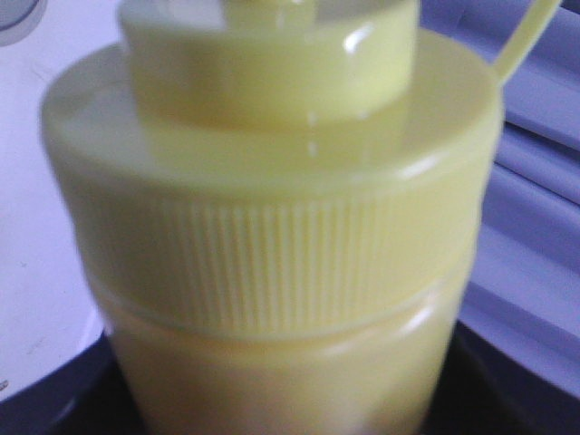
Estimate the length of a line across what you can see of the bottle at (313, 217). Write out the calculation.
Real size ≈ 4.8 cm
Opposite edges: (72, 217), (478, 217)
Apparent size = 478 - 72 = 406 px
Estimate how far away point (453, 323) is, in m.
0.051
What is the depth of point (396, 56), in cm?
5.7
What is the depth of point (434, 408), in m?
0.069
